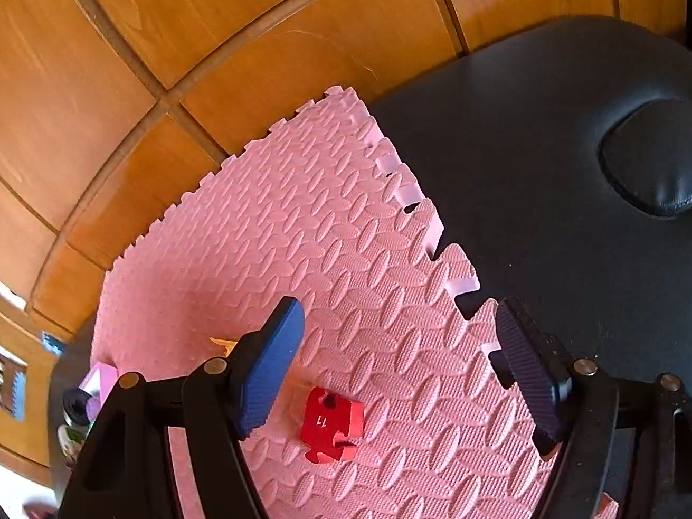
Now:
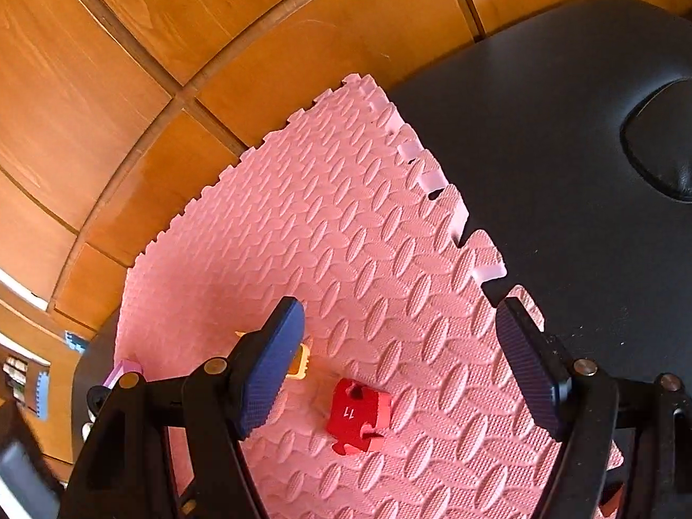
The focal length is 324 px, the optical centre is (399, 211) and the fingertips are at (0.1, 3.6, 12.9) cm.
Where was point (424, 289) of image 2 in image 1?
[397, 301]
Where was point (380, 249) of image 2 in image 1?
[356, 260]
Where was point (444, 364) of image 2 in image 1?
[416, 375]
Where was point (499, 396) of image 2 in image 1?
[471, 407]
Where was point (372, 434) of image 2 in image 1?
[345, 443]
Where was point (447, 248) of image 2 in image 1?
[421, 261]
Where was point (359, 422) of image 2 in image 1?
[331, 431]
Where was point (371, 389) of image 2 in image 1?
[344, 398]
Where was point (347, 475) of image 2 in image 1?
[320, 483]
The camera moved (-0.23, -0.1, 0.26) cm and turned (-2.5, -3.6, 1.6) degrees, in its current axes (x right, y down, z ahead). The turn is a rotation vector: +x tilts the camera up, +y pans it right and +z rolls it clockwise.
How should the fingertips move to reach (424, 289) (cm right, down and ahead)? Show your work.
In image 1: (397, 301)
Lens distortion: small
Without the rotation = (397, 301) rotated by (2.5, 3.6, -1.6) degrees = (420, 286)
Disparity in x = 420 − 424 = -4 px, too small to triangulate
Depth by eye ≈ 19.5 cm
Right of the camera = (x − centre x) × depth ÷ focal length = (424 − 399) × 19.5 ÷ 324 = 1.5 cm
Down from the camera = (y − centre y) × depth ÷ focal length = (289 − 211) × 19.5 ÷ 324 = 4.7 cm
From the fingertips = (right, down, depth) − fingertips = (1.5, 4.7, 19.5) − (0.1, 3.6, 12.9) = (1.4, 1.1, 6.6) cm
Between the fingers? no
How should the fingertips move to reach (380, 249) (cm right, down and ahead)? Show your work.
In image 1: (356, 260)
Lens distortion: small
Without the rotation = (356, 260) rotated by (2.5, 3.6, -1.6) degrees = (378, 246)
Disparity in y = 246 − 249 = -3 px, too small to triangulate
Depth by eye ≈ 22.7 cm
Right of the camera = (x − centre x) × depth ÷ focal length = (380 − 399) × 22.7 ÷ 324 = -1.3 cm
Down from the camera = (y − centre y) × depth ÷ focal length = (249 − 211) × 22.7 ÷ 324 = 2.7 cm
From the fingertips = (right, down, depth) − fingertips = (-1.3, 2.7, 22.7) − (0.1, 3.6, 12.9) = (-1.4, -0.9, 9.8) cm
Between the fingers? no
